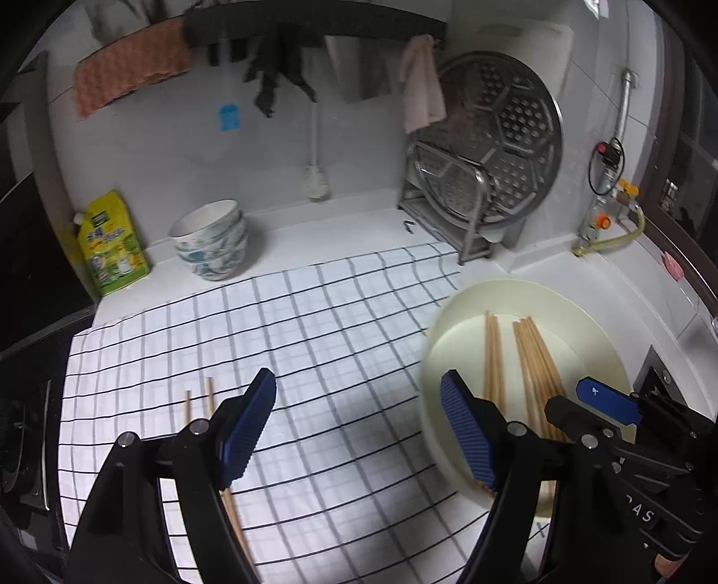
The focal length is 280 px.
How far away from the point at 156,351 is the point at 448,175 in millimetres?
535

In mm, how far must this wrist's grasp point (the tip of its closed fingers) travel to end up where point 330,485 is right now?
167

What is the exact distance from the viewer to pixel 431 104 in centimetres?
35.5

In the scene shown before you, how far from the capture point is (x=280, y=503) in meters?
0.199

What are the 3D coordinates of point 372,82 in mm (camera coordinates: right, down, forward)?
(24, -368, 355)

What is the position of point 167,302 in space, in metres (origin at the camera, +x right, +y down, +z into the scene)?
(-0.285, 0.001, 0.339)

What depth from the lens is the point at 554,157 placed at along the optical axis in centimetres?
25.0

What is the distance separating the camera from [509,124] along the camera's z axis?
29.0cm

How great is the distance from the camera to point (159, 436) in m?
0.224

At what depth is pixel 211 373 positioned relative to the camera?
0.951 feet

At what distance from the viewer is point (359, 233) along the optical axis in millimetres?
509

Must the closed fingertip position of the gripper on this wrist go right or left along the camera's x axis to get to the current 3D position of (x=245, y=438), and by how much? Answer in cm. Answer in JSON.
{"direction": "left", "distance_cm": 3.8}

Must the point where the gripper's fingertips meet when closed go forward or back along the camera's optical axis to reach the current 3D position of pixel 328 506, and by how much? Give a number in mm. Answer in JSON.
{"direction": "forward", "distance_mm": 72}

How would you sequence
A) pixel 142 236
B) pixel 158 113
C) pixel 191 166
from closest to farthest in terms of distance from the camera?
1. pixel 158 113
2. pixel 191 166
3. pixel 142 236

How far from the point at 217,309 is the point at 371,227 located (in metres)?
0.323

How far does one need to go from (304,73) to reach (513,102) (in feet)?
1.053

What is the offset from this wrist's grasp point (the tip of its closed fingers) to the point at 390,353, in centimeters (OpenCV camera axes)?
(3.9, 2.9, 19.7)

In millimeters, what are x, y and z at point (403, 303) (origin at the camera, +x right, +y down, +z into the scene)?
(64, 2, 385)

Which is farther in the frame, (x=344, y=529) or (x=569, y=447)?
(x=344, y=529)

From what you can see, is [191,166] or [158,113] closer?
[158,113]

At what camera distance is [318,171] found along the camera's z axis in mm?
457

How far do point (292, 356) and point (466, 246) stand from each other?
32.4cm

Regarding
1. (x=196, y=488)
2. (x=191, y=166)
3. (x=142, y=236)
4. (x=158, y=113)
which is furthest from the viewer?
(x=142, y=236)

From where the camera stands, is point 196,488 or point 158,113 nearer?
point 196,488

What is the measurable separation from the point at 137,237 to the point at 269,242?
270 millimetres

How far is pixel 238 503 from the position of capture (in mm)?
193

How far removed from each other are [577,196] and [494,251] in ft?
0.839
